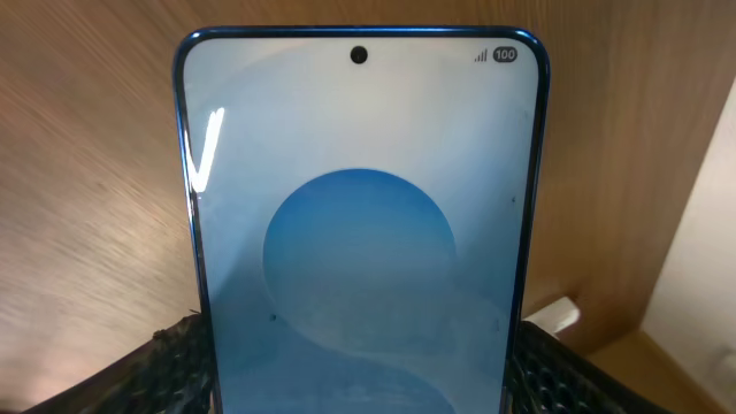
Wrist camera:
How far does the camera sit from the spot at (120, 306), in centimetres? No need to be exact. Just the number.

29

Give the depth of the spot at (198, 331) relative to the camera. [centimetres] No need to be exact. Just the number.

9

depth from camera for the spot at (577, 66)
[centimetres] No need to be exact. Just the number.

29

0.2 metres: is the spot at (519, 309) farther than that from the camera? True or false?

false

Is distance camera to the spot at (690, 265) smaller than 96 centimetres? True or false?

true

